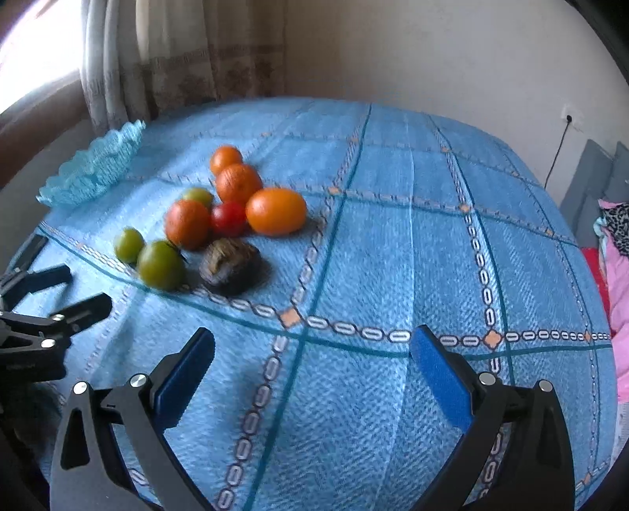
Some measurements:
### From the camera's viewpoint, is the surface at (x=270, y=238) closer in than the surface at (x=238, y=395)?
No.

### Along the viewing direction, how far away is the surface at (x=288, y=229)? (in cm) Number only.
16.7

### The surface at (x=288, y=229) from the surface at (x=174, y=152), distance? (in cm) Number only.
27.1

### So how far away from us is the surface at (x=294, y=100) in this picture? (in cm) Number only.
46.0

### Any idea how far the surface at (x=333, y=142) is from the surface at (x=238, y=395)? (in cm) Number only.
29.4

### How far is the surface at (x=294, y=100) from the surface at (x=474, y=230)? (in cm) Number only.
47.6

